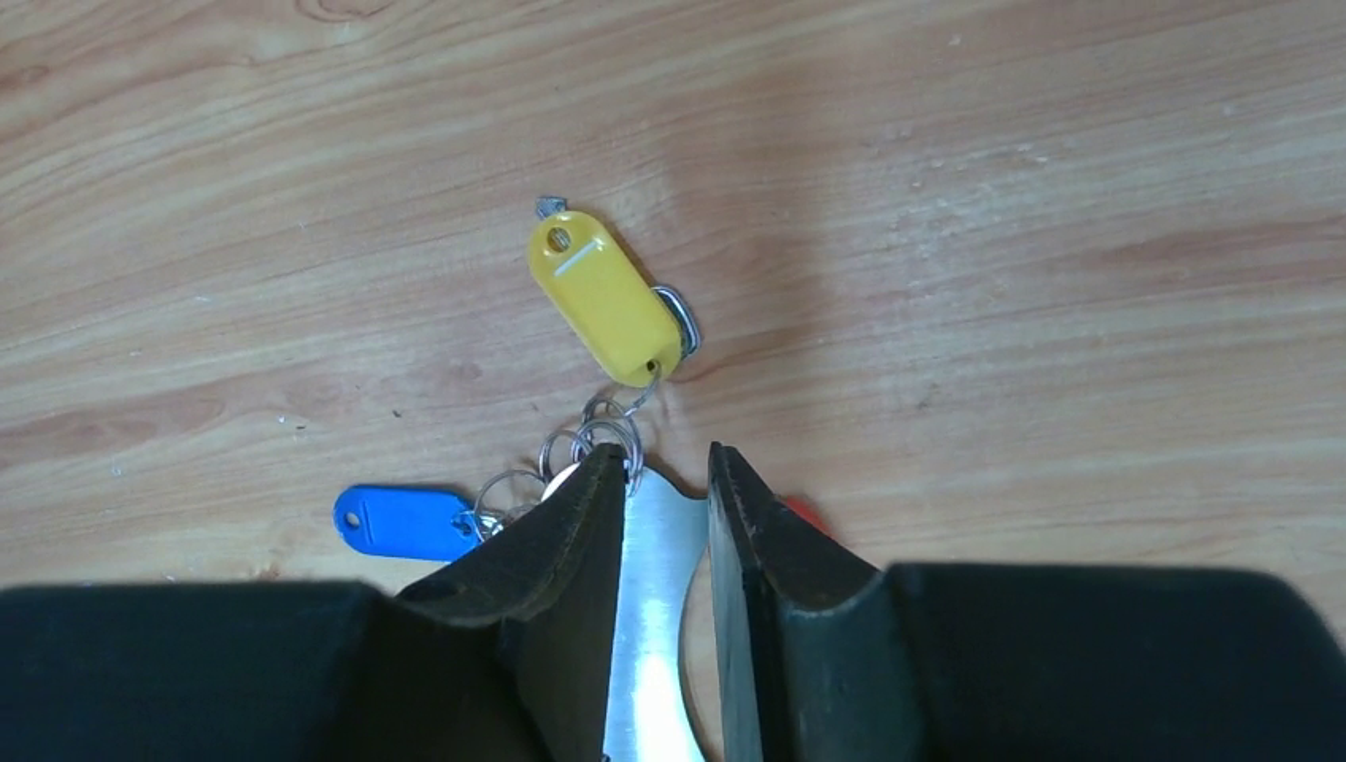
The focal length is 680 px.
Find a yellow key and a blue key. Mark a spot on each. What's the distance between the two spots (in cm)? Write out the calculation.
Yellow key: at (586, 273), depth ~ 16.8 cm
Blue key: at (403, 523), depth ~ 20.1 cm
Offset in the image plane ~ 9.0 cm
Depth offset = 20.1 - 16.8 = 3.3 cm
Total distance = sqrt(offset in the image plane**2 + depth offset**2) = sqrt(9.0**2 + 3.3**2) = 9.6 cm
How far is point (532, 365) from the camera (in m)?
0.183
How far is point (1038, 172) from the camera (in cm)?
14.8
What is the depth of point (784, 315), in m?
0.167
